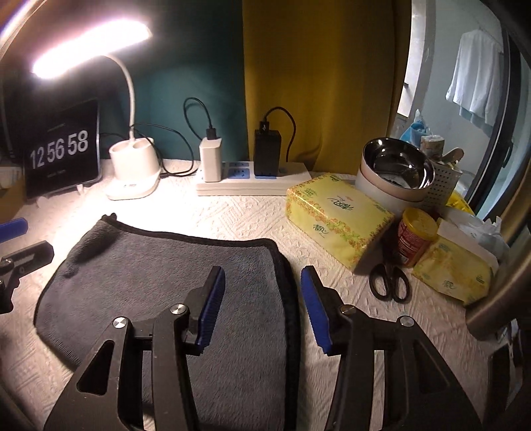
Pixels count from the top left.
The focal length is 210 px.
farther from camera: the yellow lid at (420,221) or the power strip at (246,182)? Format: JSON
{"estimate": "power strip"}
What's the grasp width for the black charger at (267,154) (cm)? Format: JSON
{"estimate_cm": 3.8}
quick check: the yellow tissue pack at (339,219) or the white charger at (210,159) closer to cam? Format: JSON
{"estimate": "yellow tissue pack"}
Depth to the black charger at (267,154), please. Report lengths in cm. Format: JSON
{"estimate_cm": 29.2}
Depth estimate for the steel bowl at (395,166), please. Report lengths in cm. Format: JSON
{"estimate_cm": 25.4}
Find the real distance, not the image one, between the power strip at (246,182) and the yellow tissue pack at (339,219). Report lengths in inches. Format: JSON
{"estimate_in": 6.0}
